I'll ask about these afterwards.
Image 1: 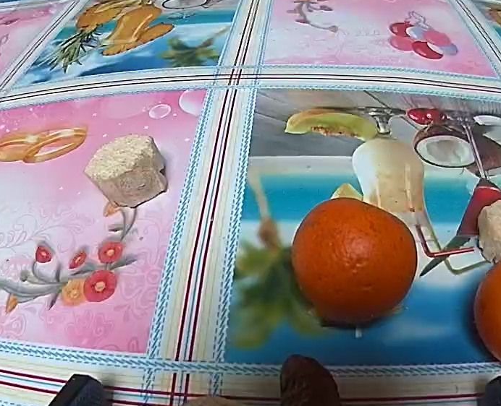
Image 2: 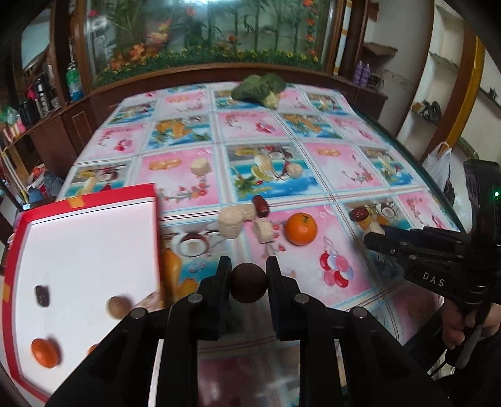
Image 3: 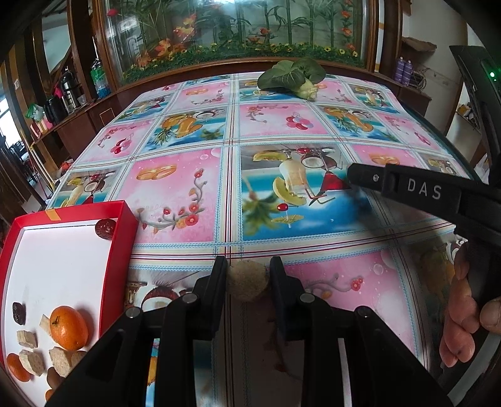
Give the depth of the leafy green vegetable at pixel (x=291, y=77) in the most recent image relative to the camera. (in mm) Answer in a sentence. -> I'd estimate 305 mm.
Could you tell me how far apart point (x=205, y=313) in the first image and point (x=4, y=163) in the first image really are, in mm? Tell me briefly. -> Around 127 mm.
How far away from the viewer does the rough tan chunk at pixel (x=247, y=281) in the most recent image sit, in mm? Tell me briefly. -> Looks like 101 mm.
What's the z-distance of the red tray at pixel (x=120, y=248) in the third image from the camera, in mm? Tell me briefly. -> About 125 mm from the camera.
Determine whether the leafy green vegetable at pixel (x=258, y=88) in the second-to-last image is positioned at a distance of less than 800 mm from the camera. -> Yes.
